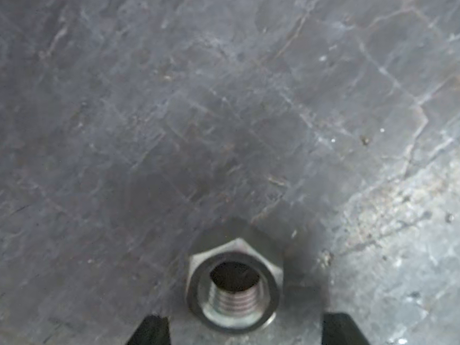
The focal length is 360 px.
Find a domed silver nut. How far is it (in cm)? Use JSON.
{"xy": [236, 262], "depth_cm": 9.5}
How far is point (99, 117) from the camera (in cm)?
9.1
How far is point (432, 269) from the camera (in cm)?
9.7
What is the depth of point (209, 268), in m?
0.095
